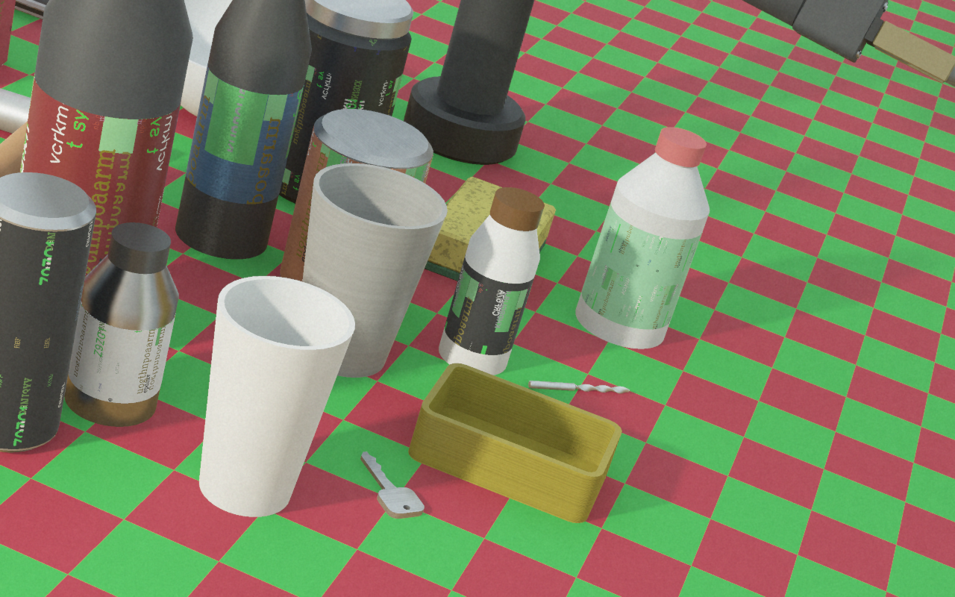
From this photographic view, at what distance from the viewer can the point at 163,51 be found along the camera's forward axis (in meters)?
0.869

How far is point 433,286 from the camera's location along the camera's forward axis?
1.134 m

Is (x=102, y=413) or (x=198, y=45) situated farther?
(x=198, y=45)

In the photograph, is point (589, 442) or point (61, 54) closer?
point (61, 54)

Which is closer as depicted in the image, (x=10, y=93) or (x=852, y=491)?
(x=852, y=491)

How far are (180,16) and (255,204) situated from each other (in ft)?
0.717

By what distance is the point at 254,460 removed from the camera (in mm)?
847

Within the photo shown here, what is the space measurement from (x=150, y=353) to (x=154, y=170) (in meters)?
0.097

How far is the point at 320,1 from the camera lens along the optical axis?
1.125 meters

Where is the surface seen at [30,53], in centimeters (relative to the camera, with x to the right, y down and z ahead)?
(-33.3, -18.3, 129.0)

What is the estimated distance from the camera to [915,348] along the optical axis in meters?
1.242

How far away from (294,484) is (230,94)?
278 millimetres

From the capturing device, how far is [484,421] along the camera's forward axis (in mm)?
998

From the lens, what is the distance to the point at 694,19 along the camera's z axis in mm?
1796

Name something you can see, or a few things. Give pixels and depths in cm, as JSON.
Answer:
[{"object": "cup", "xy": [268, 389], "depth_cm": 82.3}, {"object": "bottle", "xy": [494, 283], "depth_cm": 101.8}]

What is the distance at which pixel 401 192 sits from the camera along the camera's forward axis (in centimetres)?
101.6

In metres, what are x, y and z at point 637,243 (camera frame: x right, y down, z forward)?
(0.101, -0.035, 1.096)

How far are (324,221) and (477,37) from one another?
373 millimetres
